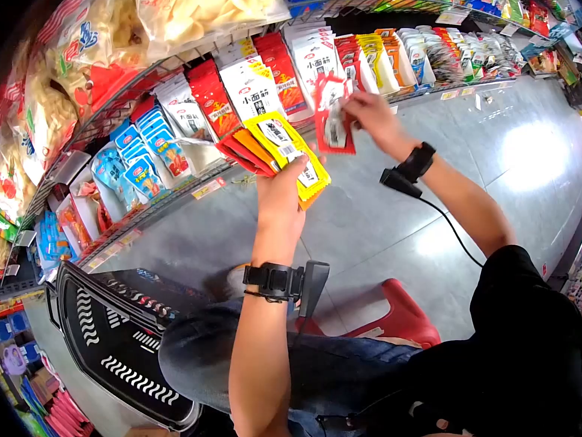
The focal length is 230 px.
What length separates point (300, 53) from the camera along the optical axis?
411 millimetres

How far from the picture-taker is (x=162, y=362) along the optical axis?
236 mm

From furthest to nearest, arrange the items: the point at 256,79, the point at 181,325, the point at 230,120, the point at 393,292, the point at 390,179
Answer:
the point at 393,292, the point at 230,120, the point at 256,79, the point at 390,179, the point at 181,325

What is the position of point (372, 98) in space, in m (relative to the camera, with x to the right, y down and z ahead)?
(0.129, -0.197, 0.318)

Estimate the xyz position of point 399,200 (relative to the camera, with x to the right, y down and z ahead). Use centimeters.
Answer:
(36.8, -6.2, 71.7)

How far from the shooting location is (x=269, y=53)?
0.445 meters

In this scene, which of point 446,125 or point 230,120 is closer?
point 230,120

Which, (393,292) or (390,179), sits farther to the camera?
(393,292)

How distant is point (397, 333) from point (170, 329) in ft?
1.487

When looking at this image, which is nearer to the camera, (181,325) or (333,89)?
(181,325)

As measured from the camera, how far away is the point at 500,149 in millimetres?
709

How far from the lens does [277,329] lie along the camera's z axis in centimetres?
23.3

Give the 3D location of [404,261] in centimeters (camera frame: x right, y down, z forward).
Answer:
(39.1, 15.0, 71.3)

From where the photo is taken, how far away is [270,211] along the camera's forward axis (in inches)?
10.21

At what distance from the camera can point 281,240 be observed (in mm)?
260

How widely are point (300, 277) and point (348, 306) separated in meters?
0.528

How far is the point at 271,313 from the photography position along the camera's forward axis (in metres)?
0.233

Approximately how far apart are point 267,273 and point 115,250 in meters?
0.653

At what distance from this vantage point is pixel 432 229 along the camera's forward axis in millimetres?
725

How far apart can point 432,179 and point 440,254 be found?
551 mm

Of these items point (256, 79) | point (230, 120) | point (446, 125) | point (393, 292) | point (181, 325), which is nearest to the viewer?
point (181, 325)

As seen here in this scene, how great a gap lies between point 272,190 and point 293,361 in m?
0.244

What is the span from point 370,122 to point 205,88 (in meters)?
0.371
